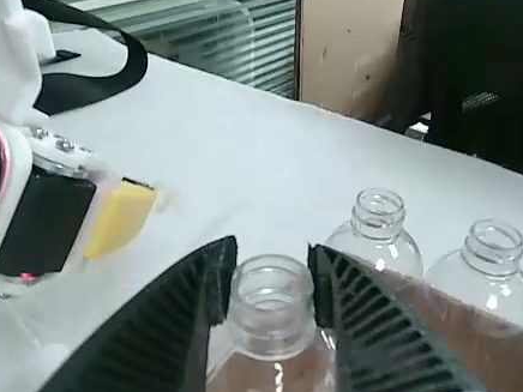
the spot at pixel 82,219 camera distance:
20 centimetres
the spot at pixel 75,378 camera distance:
9 centimetres
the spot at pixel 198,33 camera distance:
96 centimetres
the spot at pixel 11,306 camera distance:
32 centimetres
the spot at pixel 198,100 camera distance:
51 centimetres
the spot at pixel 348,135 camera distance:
46 centimetres
